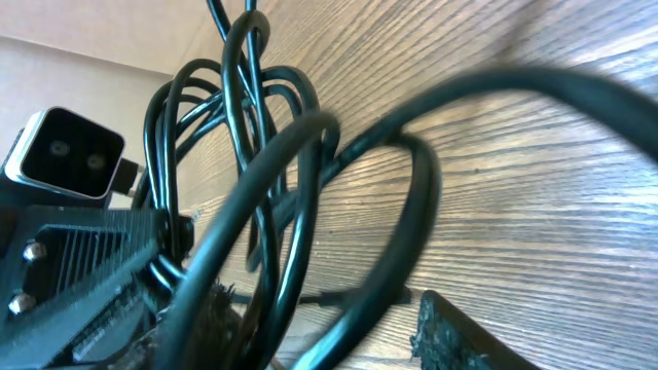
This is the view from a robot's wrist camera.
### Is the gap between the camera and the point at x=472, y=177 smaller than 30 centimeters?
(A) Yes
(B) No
A

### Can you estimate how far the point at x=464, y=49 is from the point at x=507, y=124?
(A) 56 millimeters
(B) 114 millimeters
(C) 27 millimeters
A

